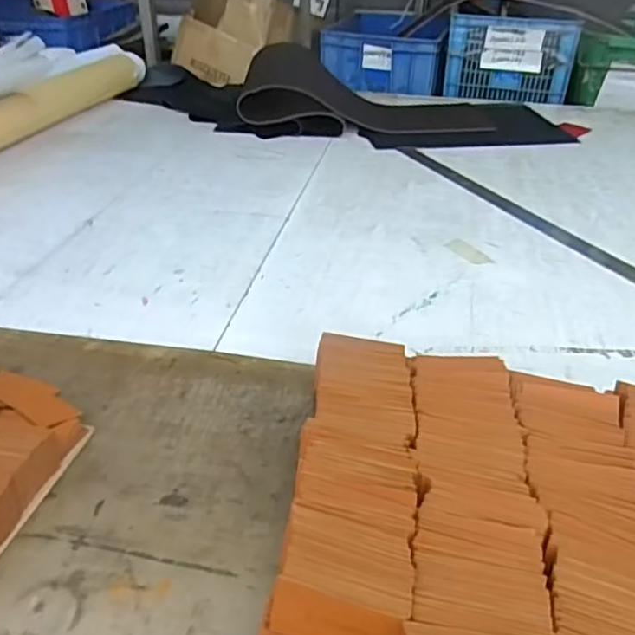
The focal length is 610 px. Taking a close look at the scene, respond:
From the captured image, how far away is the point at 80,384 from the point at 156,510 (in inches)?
7.80

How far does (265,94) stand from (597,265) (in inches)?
30.57

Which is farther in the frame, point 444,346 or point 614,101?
point 614,101

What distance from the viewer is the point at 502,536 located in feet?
1.312

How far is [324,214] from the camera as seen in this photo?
3.234 ft

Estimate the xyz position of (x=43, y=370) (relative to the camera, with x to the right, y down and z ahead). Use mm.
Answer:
(-293, 56, 660)

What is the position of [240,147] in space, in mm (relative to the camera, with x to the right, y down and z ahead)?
(-157, -346, 1238)

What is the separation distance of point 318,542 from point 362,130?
1.122 metres

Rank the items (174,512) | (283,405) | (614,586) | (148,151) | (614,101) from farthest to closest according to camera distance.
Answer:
(614,101)
(148,151)
(283,405)
(174,512)
(614,586)

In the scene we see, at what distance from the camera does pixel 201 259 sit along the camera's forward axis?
866 mm

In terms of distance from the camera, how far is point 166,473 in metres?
0.533

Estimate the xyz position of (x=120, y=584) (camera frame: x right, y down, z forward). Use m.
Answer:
(-0.143, 0.194, 0.448)

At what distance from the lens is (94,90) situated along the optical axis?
1446 millimetres

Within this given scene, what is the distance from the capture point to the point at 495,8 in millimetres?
2059

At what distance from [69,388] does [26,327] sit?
14.7 centimetres

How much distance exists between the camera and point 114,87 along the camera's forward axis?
1.479 metres

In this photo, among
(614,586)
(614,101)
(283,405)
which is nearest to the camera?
(614,586)

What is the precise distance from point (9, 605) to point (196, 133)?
1050mm

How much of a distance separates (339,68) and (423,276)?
1349 mm

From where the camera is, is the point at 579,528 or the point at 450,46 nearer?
the point at 579,528

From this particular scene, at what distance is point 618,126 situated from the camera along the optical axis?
4.498 ft

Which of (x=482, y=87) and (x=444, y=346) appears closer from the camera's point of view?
(x=444, y=346)

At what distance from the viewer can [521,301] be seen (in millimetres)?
781
